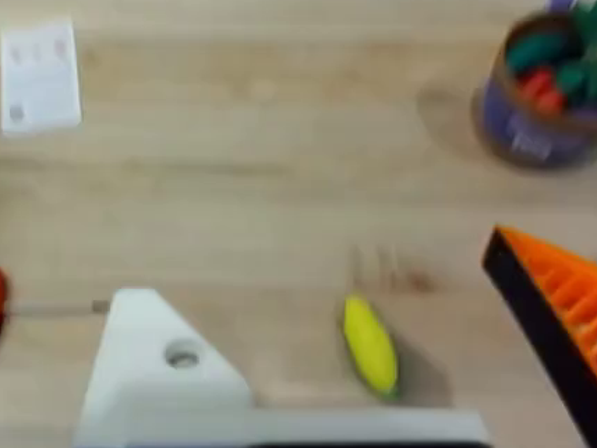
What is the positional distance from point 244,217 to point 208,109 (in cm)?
14.9

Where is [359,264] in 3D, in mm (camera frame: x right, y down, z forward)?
(57, 38, 489)

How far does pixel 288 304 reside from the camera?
468mm

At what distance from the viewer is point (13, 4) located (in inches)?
26.24

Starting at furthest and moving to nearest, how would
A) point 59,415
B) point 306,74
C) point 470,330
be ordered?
point 306,74 → point 470,330 → point 59,415

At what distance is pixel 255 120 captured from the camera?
0.565m

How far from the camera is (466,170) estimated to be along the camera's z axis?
0.539 metres

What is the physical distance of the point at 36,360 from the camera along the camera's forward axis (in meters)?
0.437

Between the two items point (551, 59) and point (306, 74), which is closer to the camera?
point (551, 59)

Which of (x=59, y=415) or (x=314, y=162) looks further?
(x=314, y=162)

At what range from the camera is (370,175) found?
1.752ft

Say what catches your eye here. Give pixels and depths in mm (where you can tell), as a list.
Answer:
- bucket [564,73]: 509 mm
- yellow-green vegetable [370,342]: 430 mm
- bare white holder [158,374]

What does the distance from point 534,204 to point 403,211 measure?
0.418 ft

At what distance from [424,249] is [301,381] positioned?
0.172m

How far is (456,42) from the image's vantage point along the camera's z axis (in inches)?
24.51

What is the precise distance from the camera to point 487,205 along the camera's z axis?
0.521 metres

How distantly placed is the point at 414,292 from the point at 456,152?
0.165 m

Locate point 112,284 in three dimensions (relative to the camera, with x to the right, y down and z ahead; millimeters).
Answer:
(-179, 58, 473)
